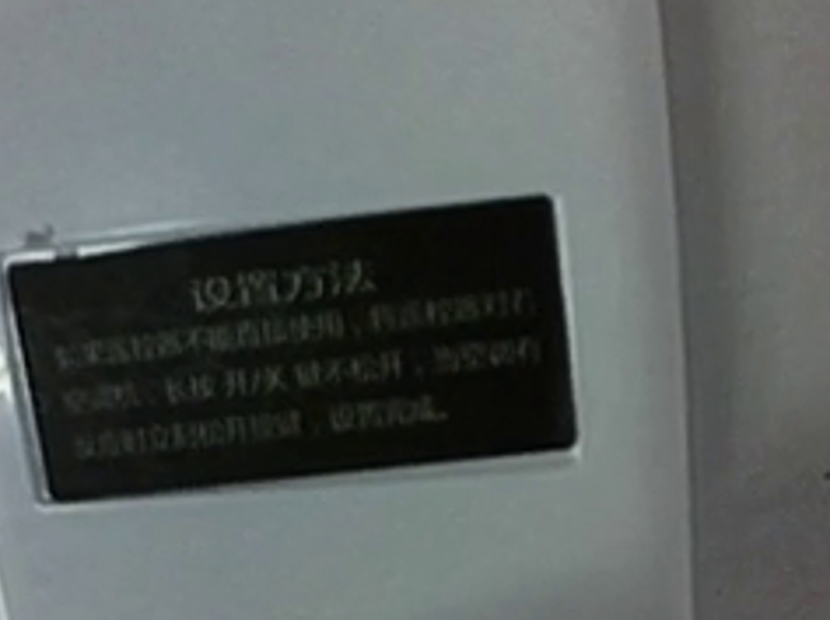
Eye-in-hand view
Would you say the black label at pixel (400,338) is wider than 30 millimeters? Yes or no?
no
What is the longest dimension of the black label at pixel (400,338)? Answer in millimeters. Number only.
36
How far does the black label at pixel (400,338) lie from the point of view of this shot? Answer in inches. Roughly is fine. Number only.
3
